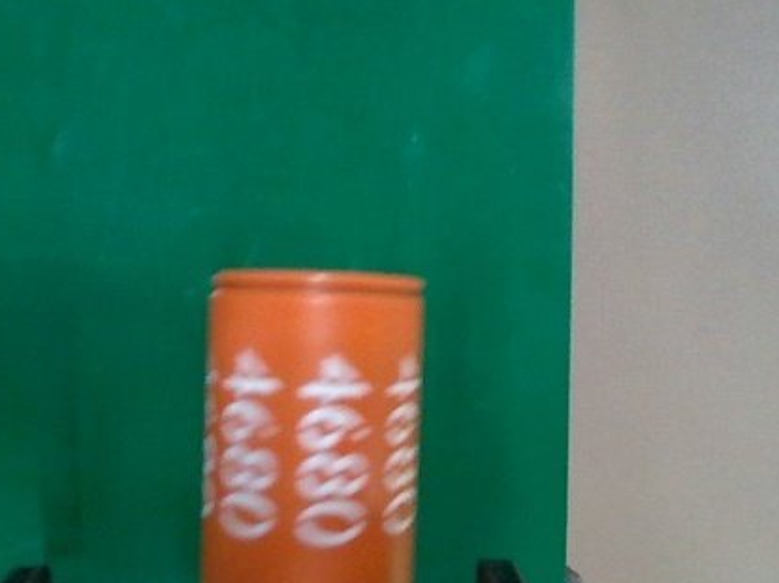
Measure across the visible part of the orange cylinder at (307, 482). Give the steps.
Actual size ~ 4.3 cm
Opposite edges: (203, 479), (416, 486)
Size in pixels = sqrt((416 - 203)**2 + (486 - 479)**2) = 213 px
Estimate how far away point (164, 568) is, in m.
0.167
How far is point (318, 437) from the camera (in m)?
0.134
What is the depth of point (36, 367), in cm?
15.9
